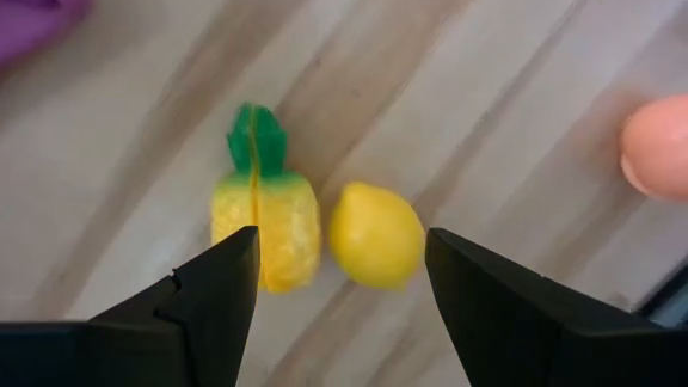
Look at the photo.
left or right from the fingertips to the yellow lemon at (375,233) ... right
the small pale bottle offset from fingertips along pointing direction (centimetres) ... no small pale bottle visible
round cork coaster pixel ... not visible
